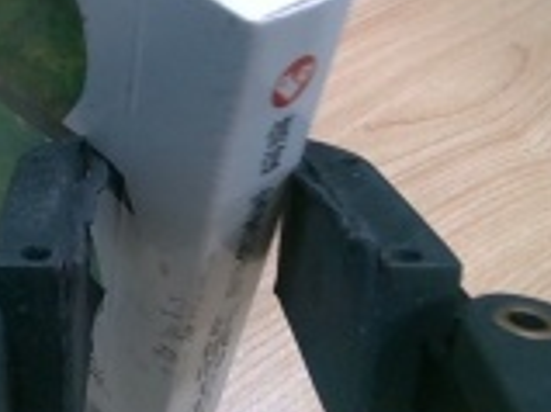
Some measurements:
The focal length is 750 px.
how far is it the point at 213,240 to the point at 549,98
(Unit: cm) 25.1 centimetres.
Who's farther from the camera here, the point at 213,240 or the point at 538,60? The point at 538,60.
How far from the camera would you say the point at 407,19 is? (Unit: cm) 33.0 centimetres.
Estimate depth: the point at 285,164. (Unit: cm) 9.0 centimetres.
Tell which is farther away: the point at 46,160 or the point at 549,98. The point at 549,98.
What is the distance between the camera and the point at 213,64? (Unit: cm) 7.4 centimetres.
